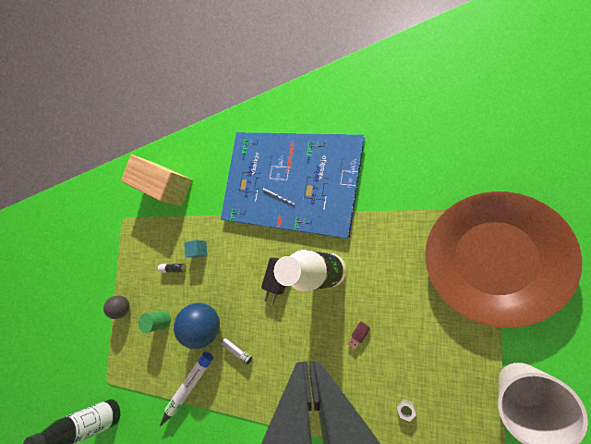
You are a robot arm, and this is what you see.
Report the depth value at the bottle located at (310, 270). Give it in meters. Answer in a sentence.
Measured from the camera, the bottle located at (310, 270) is 0.356 meters away.
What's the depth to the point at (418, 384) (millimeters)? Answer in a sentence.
The camera sees the point at (418, 384) at a depth of 408 millimeters.
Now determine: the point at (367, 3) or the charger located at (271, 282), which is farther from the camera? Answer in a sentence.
Looking at the point at (367, 3) and the charger located at (271, 282), the one further back is the point at (367, 3).
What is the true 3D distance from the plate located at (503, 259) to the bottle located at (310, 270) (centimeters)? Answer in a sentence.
From the plate located at (503, 259) to the bottle located at (310, 270) it is 22.4 centimeters.
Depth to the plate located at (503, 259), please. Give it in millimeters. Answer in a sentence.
The camera is separated from the plate located at (503, 259) by 386 millimeters.
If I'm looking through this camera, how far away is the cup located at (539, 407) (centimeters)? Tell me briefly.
The depth of the cup located at (539, 407) is 35.1 centimeters.
